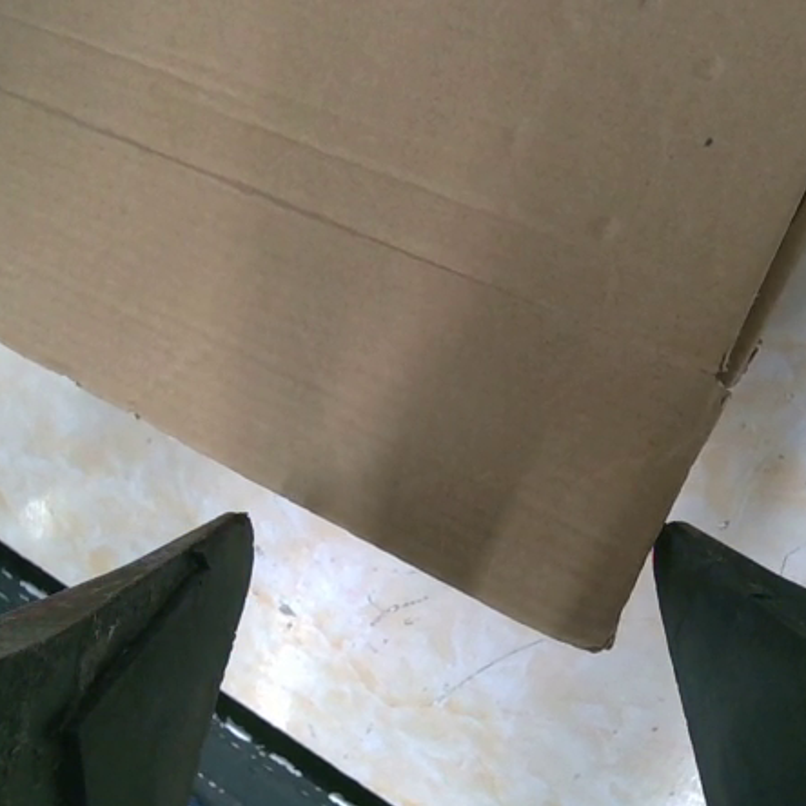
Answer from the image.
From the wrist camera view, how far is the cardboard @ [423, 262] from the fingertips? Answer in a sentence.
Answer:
The cardboard @ [423, 262] sits 2.2 in from the gripper's fingertips.
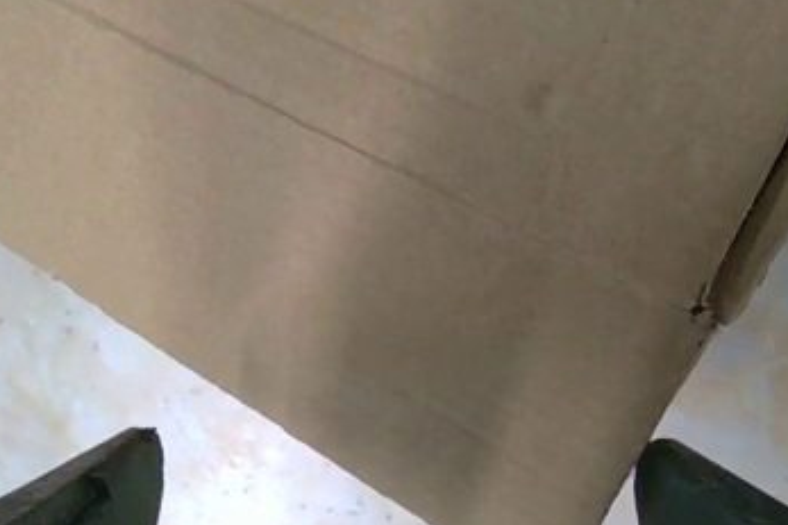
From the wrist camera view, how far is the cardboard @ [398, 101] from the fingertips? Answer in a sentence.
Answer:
The cardboard @ [398, 101] sits 2.3 in from the gripper's fingertips.
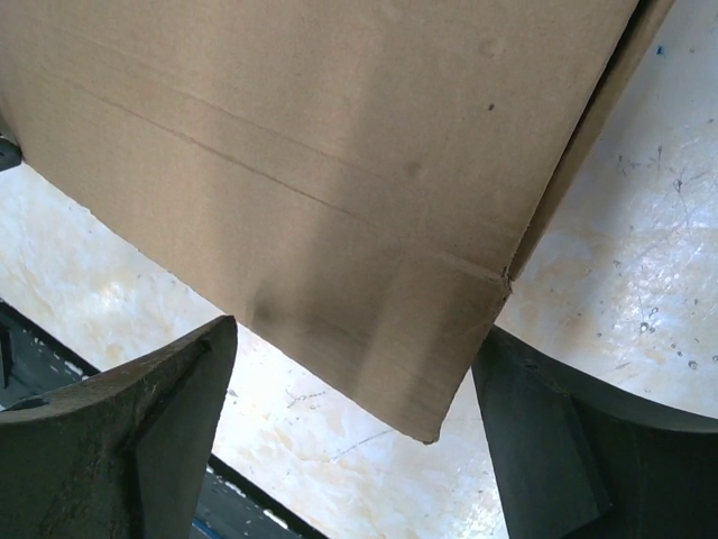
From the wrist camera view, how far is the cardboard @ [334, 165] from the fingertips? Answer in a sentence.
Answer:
The cardboard @ [334, 165] sits 2.2 in from the gripper's fingertips.
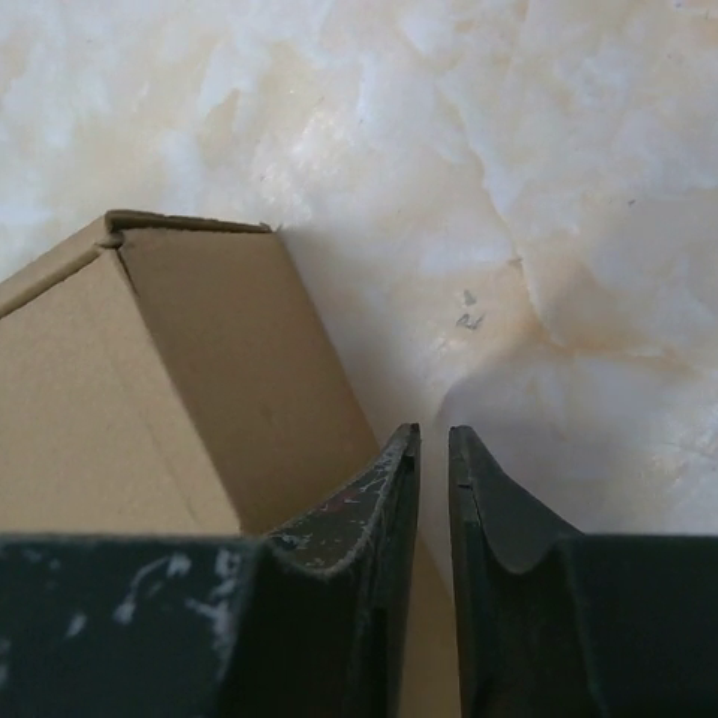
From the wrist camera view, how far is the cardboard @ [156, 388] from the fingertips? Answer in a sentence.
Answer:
The cardboard @ [156, 388] sits 2.6 in from the gripper's fingertips.
